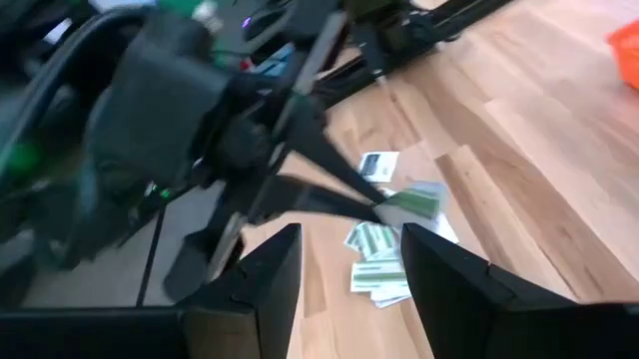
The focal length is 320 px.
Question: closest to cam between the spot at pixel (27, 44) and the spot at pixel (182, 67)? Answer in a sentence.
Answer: The nearer one is the spot at pixel (182, 67).

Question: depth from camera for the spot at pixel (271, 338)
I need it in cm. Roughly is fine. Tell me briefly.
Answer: Roughly 7 cm.

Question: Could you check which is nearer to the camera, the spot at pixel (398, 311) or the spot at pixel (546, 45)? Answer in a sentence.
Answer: The spot at pixel (398, 311) is closer to the camera.

